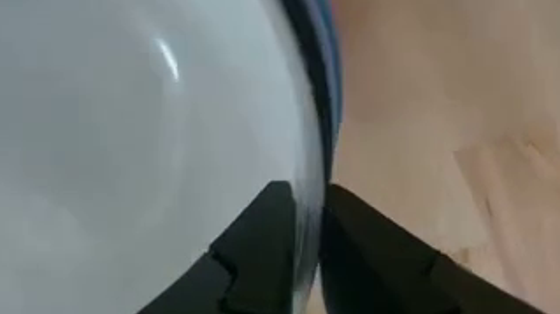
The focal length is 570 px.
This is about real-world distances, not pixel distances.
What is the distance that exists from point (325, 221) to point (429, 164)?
0.580 feet

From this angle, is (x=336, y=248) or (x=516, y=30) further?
(x=516, y=30)

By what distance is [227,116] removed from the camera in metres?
0.132

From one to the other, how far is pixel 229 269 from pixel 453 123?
198 mm

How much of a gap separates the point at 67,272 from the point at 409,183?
16.1 cm

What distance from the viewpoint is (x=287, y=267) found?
7.4cm

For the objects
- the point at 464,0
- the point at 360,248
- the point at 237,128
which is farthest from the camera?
the point at 464,0

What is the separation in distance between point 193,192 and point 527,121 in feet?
0.540

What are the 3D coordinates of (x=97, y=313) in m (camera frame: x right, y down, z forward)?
(-0.047, 0.040, 0.148)

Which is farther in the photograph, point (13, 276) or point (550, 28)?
point (550, 28)

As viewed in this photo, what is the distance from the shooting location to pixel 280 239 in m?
0.081

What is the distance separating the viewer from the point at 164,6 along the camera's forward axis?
0.128 metres

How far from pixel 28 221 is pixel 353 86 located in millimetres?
146

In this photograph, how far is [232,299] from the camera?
0.209 feet

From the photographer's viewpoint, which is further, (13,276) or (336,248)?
(13,276)

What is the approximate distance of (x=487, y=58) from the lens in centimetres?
23.7

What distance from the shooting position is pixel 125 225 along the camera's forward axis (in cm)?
15.0

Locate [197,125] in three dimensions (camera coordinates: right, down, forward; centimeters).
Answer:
(-2.0, -0.8, 13.9)

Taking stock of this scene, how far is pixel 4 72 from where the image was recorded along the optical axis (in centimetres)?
14.1

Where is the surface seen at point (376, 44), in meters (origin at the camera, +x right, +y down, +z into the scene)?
(0.041, -0.048, 0.240)

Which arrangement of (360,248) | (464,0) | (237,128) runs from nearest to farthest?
(360,248) → (237,128) → (464,0)

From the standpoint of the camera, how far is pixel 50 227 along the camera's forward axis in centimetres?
15.2

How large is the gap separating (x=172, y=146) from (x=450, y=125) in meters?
0.146
